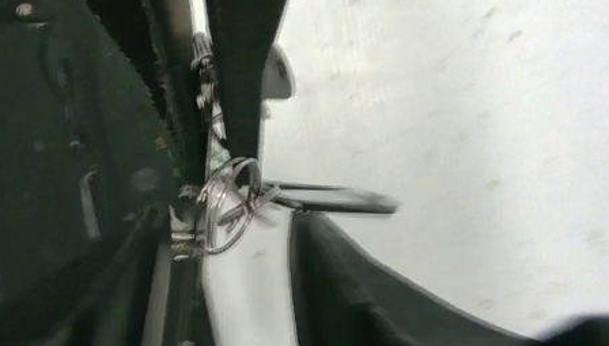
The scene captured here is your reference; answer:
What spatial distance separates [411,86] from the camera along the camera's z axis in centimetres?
38.0

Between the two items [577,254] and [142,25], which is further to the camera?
[577,254]

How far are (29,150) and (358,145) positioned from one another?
211mm

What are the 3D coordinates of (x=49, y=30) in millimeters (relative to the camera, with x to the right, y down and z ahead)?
(-161, -90, 353)

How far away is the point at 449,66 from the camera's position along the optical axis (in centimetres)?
38.0

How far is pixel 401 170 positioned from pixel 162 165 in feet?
0.50

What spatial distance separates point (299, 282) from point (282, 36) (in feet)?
0.86

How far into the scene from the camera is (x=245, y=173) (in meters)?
0.14

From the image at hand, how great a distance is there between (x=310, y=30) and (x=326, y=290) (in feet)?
0.98

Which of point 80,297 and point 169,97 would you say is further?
point 169,97

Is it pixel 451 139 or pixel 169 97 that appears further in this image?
pixel 451 139

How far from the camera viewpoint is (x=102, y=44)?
0.36 metres

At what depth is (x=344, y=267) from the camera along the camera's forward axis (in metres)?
0.10

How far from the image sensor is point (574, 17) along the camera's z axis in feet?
1.26

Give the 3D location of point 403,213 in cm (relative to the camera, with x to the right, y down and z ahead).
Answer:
(6.2, 2.5, 38.9)

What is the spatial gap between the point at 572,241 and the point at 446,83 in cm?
13.1

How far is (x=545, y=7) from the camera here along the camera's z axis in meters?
0.38

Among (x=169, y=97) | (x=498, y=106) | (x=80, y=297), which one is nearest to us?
(x=80, y=297)

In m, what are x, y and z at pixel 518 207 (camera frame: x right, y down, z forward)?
(0.136, 0.022, 0.395)

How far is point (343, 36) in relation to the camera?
1.221 feet

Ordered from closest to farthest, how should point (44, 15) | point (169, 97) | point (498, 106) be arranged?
point (169, 97) → point (44, 15) → point (498, 106)

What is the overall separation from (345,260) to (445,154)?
296 mm

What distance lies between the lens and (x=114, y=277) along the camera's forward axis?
3.61 inches
